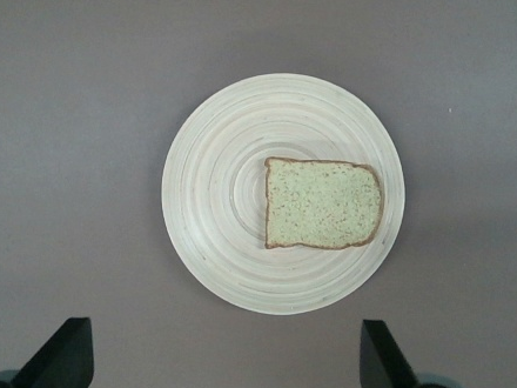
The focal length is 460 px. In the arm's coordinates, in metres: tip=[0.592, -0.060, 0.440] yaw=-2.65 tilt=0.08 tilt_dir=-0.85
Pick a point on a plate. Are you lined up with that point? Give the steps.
Plate: at (287, 115)
Spot straight below the gripper: (254, 220)
Gap right in the image ≈ 0.044 m
Gap up in the image ≈ 0.133 m
Image right, in the arm's axes = (cos(yaw), sin(yaw)) = (cos(-2.65), sin(-2.65)) = (-0.882, -0.472)
Image up, in the arm's axes = (-sin(yaw), cos(yaw)) = (0.472, -0.882)
Move = gap right × image right + gap up × image up = 0.044 × (-0.882, -0.472) + 0.133 × (0.472, -0.882) = (0.024, -0.138) m
New position = tip + move = (0.592, -0.060) + (0.024, -0.138) = (0.616, -0.198) m
Distance to move = √(0.024² + (-0.138)²) = 0.140 m
Lined up (within 0.02 m)? 0.140 ≥ 0.02, so no
